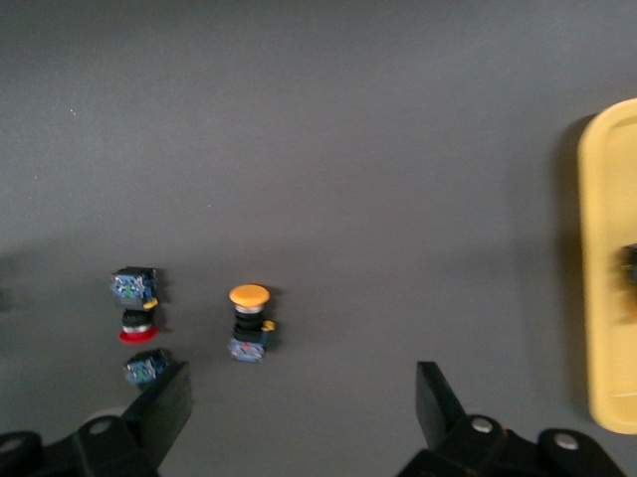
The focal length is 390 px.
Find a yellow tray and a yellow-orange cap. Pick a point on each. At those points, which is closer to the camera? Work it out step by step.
Yellow tray: pixel (609, 139), depth ≈ 34.0 cm
Yellow-orange cap: pixel (246, 295), depth ≈ 38.9 cm
Depths: 34.0 < 38.9
Closer to the camera: yellow tray
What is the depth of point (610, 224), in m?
0.36
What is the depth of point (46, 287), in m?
0.43
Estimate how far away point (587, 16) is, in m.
0.32
